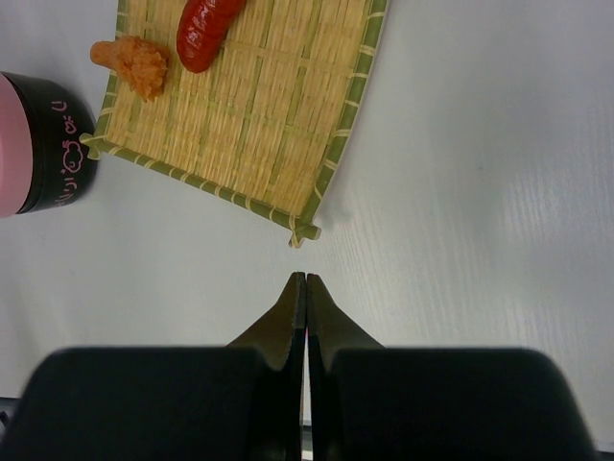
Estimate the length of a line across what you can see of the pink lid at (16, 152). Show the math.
Real size ≈ 9.2 cm
Opposite edges: (16, 93), (16, 211)
Size in the image = 211 - 93 = 118 px
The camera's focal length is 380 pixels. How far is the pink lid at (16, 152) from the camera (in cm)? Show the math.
Depth = focal length · real size / size in the image = 380 · 9.2 / 118 = 29.6 cm
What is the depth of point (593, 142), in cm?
19.0
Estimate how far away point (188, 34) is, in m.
0.25
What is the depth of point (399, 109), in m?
0.23
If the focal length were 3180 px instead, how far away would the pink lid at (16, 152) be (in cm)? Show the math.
Depth = focal length · real size / size in the image = 3180 · 9.2 / 118 = 247.9 cm
